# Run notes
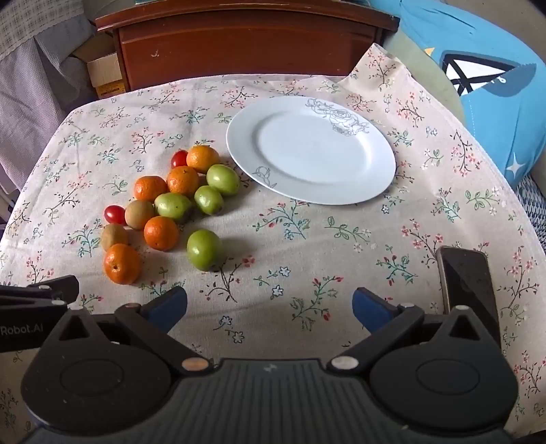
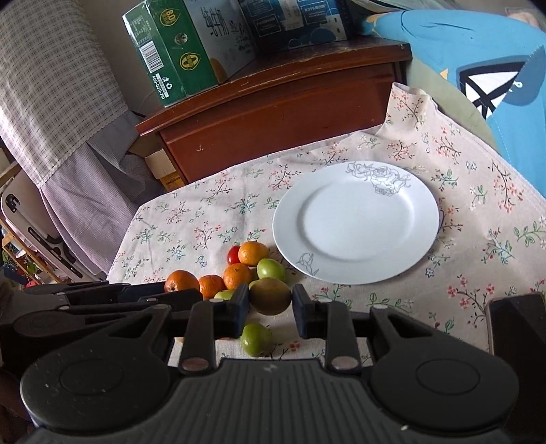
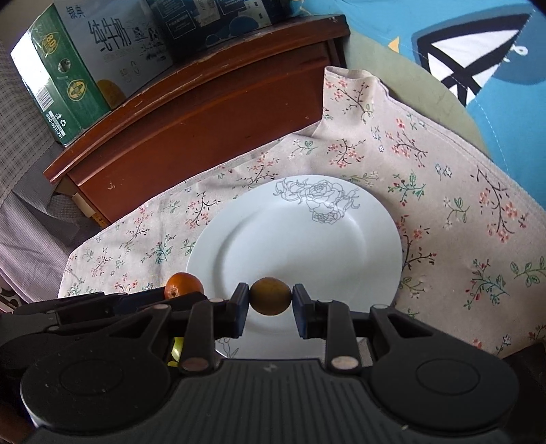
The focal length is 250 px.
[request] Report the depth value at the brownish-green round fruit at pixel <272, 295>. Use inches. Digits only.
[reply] 5.3
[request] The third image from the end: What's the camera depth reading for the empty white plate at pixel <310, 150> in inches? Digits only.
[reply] 11.1
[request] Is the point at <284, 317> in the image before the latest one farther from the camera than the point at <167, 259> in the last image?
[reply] No.
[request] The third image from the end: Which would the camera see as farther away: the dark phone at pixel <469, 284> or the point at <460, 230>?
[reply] point at <460, 230>
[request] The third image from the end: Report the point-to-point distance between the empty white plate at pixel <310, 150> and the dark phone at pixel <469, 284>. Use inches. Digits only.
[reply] 8.9
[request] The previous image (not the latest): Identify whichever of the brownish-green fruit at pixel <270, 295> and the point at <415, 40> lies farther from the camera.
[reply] point at <415, 40>
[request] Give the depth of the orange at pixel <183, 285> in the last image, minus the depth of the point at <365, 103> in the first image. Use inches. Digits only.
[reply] -7.4
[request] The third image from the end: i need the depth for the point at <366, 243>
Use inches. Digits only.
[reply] 8.7
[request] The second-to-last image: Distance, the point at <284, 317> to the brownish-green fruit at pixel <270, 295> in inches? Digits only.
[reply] 4.5
